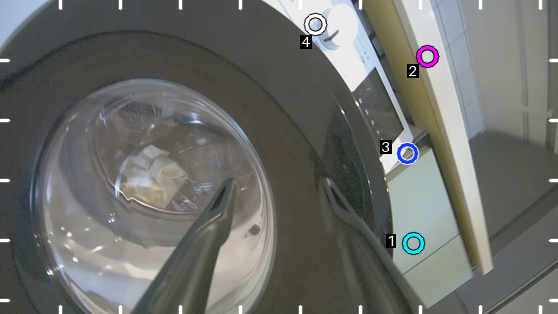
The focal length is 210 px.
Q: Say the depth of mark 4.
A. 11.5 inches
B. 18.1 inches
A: A
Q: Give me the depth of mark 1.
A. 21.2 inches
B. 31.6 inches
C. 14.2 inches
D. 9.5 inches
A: A
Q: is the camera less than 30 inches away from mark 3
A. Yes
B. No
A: A
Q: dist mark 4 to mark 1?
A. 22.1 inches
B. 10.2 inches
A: A
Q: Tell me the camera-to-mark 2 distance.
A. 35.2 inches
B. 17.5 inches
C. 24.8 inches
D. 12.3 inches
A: D
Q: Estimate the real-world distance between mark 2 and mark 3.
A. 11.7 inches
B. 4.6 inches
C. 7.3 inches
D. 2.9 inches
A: C
